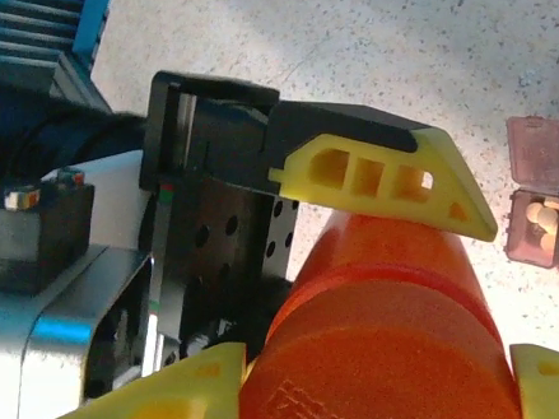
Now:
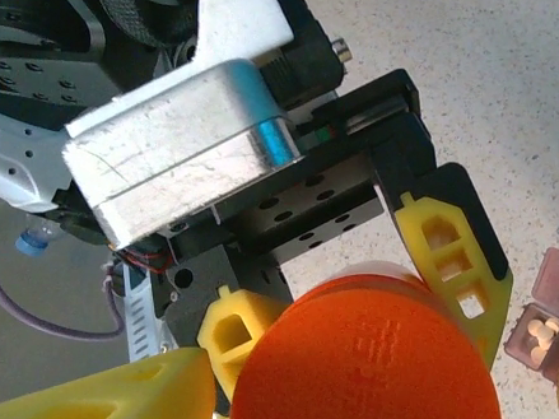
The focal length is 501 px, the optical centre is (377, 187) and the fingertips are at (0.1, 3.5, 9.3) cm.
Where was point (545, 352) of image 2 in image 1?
[554, 238]
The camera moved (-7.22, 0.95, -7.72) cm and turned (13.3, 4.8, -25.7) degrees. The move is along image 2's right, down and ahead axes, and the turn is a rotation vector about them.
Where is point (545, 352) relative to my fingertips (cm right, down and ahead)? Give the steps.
In image 1: (554, 238)
Lens distortion: small
With the camera's turn undone = (554, 238) rotated by (-13.3, -4.8, 25.7) degrees = (452, 422)
Shift in x = 452 − 545 = -93 px
Pixels from centre = 452 − 377 = 75 px
Depth = (focal length × move right − pixels from centre × move ahead) ÷ shift = (501 × (-7.22) − 75 × (-7.72)) ÷ (-93) = (-3617.22 − (-579)) ÷ (-93) = -3038.22 ÷ (-93) = 32.7 cm
Right of the camera ≈ 11.1 cm
Down from the camera ≈ 10.9 cm
Offset = (right, down, depth) − fingertips = (11.1, 10.9, 32.7) − (0.1, 3.5, 9.3) = (11.0, 7.4, 23.4) cm
Between the fingers? no
